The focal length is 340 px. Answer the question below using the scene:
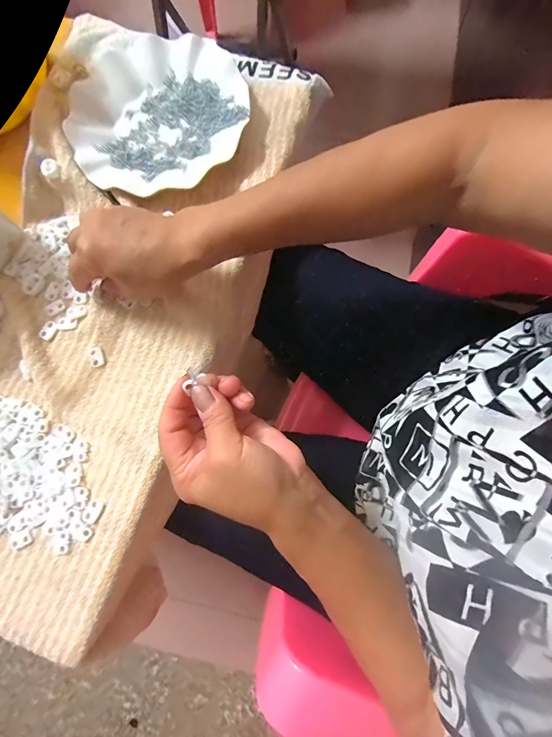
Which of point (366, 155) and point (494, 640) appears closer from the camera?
point (494, 640)

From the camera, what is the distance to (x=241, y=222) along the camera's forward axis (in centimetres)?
25.5

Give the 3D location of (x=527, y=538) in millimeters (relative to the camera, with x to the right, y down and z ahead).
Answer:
(122, 82, 165)

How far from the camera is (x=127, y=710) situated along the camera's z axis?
709 millimetres

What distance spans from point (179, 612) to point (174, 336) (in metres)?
0.698

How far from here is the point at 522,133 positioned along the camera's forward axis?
0.656 feet

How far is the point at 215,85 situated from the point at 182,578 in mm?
882

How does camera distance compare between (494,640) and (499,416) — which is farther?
(499,416)

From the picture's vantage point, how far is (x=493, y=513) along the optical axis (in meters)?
0.188

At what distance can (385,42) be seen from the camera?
103.4 centimetres

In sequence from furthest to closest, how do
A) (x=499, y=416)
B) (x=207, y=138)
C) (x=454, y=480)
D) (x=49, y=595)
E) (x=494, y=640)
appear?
1. (x=207, y=138)
2. (x=49, y=595)
3. (x=454, y=480)
4. (x=499, y=416)
5. (x=494, y=640)

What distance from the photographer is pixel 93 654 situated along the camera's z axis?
289 mm

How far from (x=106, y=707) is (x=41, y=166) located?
0.996 meters

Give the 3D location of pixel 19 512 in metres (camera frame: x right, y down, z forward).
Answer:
(-0.224, 0.126, 0.298)

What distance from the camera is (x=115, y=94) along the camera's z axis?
367 millimetres

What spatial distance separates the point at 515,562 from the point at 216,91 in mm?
461

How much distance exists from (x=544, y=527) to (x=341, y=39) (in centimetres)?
133.9

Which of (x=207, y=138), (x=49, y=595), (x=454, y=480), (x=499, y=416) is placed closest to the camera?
(x=499, y=416)

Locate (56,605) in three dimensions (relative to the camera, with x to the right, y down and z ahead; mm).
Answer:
(-184, 197, 285)

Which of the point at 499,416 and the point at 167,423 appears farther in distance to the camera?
the point at 167,423

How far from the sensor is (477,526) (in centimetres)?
18.7

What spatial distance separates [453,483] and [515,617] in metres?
0.073

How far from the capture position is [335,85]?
1.121 m
